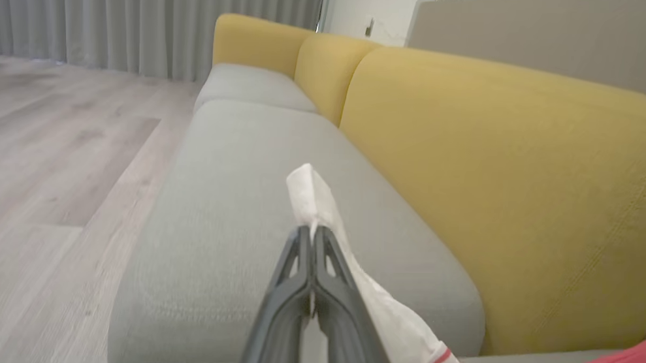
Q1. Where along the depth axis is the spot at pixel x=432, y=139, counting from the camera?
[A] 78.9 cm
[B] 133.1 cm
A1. [A] 78.9 cm

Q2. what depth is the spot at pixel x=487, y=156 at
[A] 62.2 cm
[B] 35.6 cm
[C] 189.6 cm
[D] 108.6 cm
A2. [A] 62.2 cm

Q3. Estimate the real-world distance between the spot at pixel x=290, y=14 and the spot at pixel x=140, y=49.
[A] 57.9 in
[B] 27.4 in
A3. [A] 57.9 in

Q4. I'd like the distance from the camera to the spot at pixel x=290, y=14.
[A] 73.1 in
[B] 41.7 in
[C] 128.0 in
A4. [C] 128.0 in

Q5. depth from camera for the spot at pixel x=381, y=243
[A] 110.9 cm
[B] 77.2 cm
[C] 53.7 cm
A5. [C] 53.7 cm

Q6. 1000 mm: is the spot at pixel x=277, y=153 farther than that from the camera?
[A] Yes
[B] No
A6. [B] No

